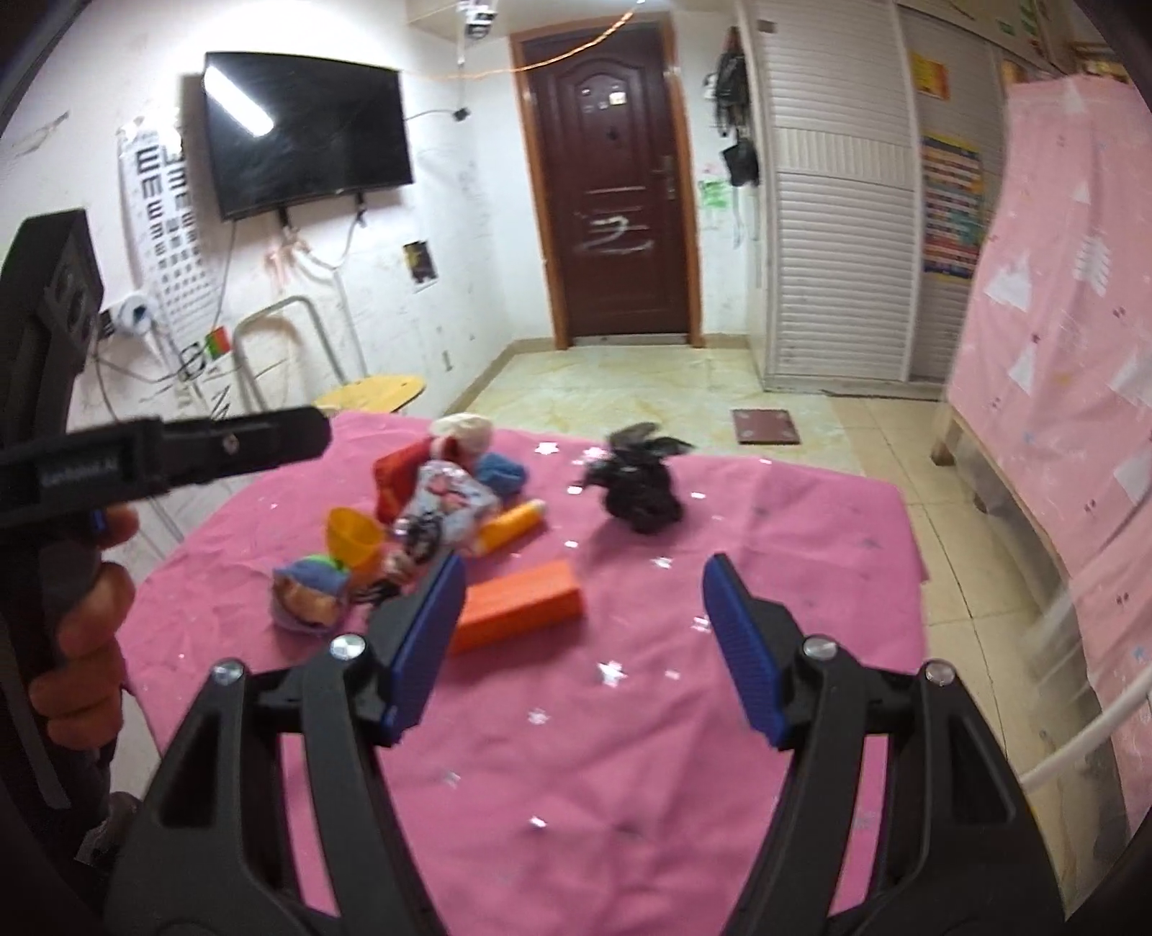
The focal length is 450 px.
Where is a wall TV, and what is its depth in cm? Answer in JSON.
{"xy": [303, 137], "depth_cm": 88.9}
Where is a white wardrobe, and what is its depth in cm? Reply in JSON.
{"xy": [829, 217], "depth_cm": 145.6}
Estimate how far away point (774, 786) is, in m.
0.132
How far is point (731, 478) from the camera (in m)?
0.302
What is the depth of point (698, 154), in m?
1.917
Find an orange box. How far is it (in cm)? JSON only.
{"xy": [519, 605], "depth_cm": 20.8}
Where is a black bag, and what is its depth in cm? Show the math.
Location: (641, 483)
Edge pixels: (617, 517), (673, 438)
Size in the image = √((673 - 617)² + (517 - 438)²) = 97 px
Actual size ≈ 6.2 cm
Distance = focal length · actual size / size in the image = 450 · 6.2 / 97 = 28.8 cm
